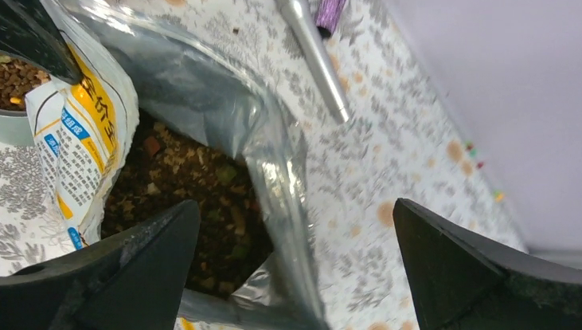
the spot at pixel 317,42 further than 400 mm from cam
Answer yes or no.
Answer: Yes.
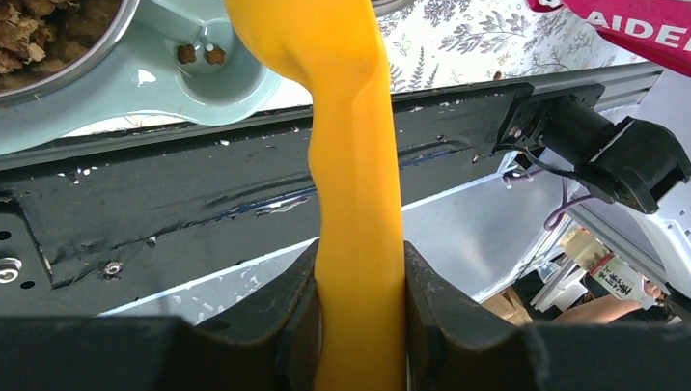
the spot at pixel 193,181 further than 500 mm from cam
Answer yes or no.
Answer: No.
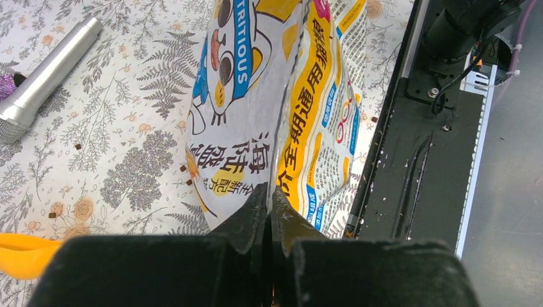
the spot at pixel 260,221 further than 200 mm from cam
Answer yes or no.
Answer: No.
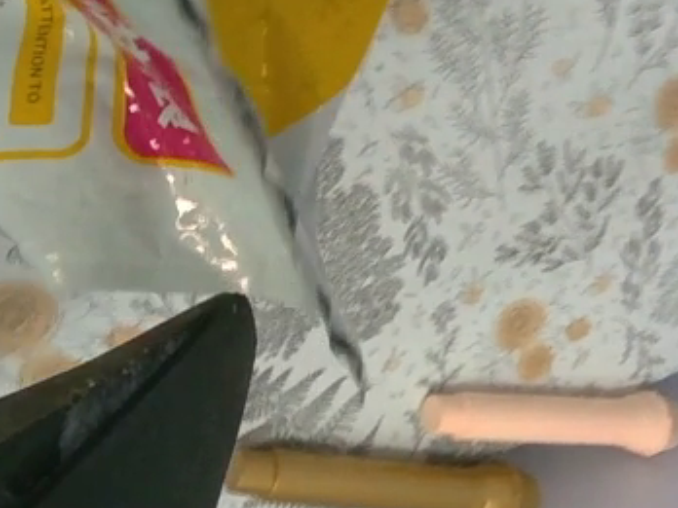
the spot at pixel 371,106 further than 600 mm from cam
Answer yes or no.
Answer: No.
